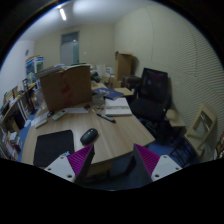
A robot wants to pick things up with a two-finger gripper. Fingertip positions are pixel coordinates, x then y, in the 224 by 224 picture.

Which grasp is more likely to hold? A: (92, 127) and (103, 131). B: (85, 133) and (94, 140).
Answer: B

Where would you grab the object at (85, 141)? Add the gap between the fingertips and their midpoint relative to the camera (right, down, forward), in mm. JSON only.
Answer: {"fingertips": [[77, 139], [93, 143]], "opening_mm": 90, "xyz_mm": [-128, 142, 385]}

